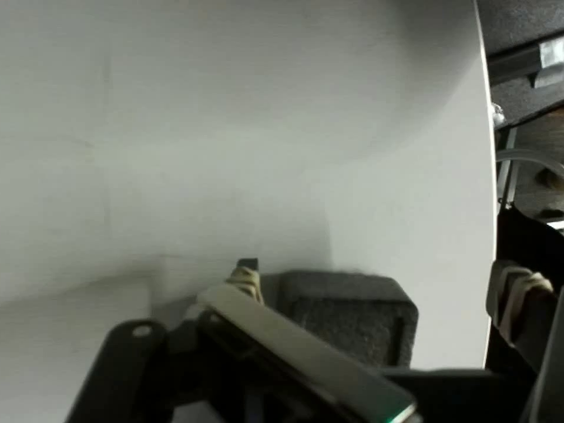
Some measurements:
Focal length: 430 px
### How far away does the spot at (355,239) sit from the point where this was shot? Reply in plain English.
The depth is 18.2 cm.

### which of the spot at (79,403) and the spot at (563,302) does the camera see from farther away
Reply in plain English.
The more distant is the spot at (563,302).

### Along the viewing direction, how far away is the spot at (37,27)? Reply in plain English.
I'd estimate 14.8 cm.

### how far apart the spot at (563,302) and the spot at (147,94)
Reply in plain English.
approx 14.8 cm

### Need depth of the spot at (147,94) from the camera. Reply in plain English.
That's 15.7 cm.

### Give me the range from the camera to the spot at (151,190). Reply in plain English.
Roughly 16.5 cm.

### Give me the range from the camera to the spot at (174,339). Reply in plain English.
The spot at (174,339) sits about 10.7 cm away.

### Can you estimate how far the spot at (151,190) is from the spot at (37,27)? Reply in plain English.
About 6.5 cm apart.

